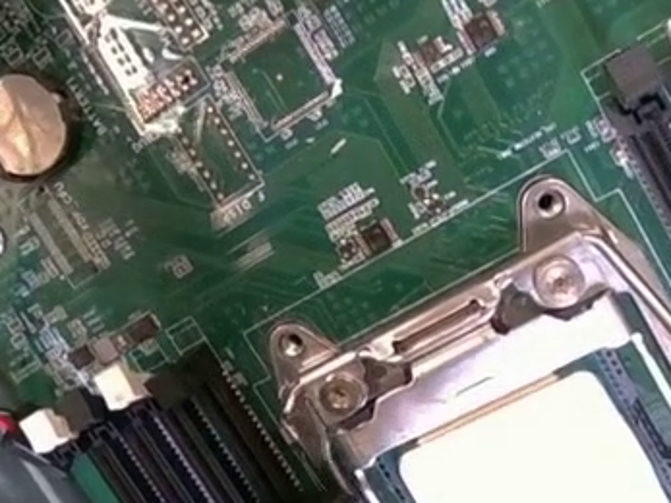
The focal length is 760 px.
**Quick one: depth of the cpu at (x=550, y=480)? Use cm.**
14.8

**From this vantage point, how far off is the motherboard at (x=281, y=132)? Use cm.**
14.9

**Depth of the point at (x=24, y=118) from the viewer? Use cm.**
14.9

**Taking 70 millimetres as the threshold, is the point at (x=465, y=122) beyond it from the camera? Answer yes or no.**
yes

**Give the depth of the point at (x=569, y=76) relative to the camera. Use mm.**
141

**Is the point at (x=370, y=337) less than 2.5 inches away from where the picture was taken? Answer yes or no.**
no

